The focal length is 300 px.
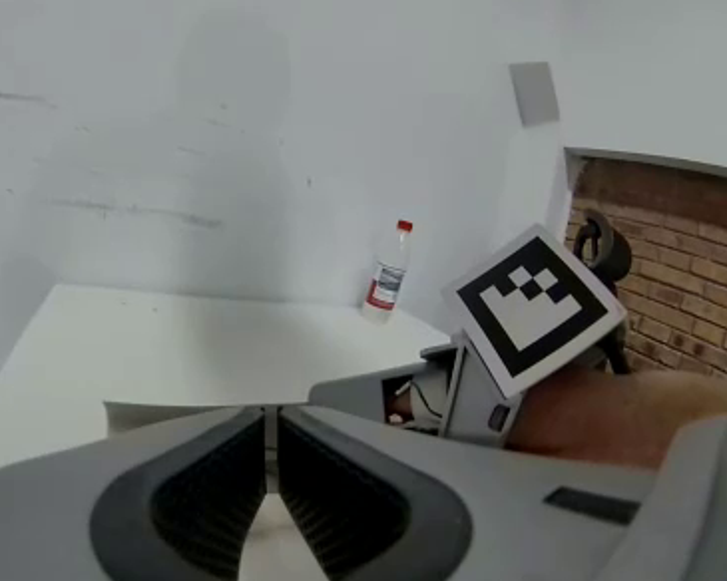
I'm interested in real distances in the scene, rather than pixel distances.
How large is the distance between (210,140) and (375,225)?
1.384ft

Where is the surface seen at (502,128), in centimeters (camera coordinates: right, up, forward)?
(51.3, 53.7, 97.0)

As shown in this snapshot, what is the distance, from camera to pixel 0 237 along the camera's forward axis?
0.778ft

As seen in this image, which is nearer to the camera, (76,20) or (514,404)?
(514,404)

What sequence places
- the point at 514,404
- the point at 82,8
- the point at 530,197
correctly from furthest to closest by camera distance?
1. the point at 530,197
2. the point at 82,8
3. the point at 514,404

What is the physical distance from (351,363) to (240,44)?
0.576m

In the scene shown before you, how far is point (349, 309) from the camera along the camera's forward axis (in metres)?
0.725

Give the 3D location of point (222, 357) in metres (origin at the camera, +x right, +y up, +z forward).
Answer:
(-0.179, -0.093, 0.362)

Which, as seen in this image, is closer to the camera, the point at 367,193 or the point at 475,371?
the point at 475,371

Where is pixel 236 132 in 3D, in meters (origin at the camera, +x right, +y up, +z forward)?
(-0.209, 0.275, 0.439)

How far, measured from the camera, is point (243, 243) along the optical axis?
0.521 m

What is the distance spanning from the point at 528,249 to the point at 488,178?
96.3cm

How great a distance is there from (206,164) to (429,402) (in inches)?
18.79

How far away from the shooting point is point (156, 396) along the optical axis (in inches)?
9.88

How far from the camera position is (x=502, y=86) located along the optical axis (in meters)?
0.916

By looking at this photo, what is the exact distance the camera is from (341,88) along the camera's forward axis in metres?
0.540

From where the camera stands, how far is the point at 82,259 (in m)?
0.339

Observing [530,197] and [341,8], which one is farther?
[530,197]

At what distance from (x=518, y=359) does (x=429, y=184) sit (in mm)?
743

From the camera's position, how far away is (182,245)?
0.446 metres

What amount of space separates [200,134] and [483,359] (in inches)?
19.70

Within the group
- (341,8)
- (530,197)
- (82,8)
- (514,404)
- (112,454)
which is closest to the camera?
(112,454)

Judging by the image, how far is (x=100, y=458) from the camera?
0.053 metres
